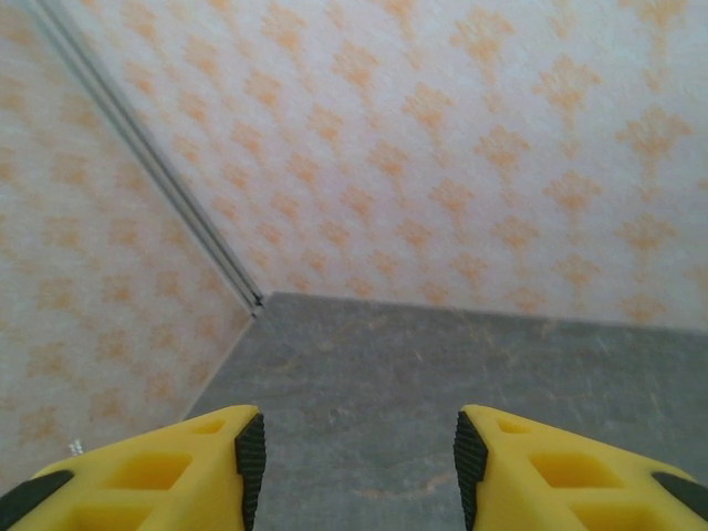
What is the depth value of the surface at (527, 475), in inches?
2.5 inches

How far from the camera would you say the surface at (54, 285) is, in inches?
25.2 inches

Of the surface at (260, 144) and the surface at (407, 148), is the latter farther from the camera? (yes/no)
No

